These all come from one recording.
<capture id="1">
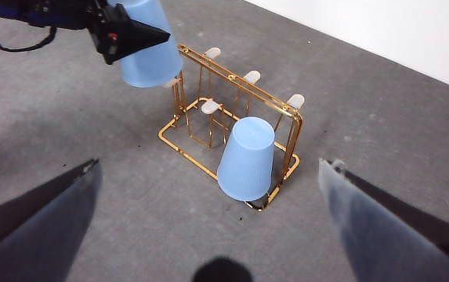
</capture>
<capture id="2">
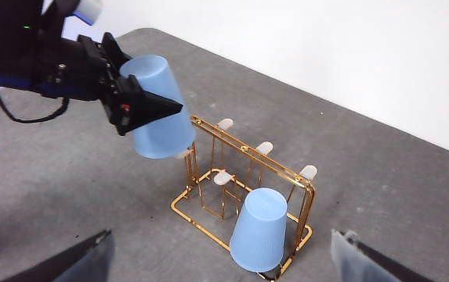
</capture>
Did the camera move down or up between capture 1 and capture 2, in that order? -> up
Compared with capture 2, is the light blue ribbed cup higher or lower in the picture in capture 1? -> higher
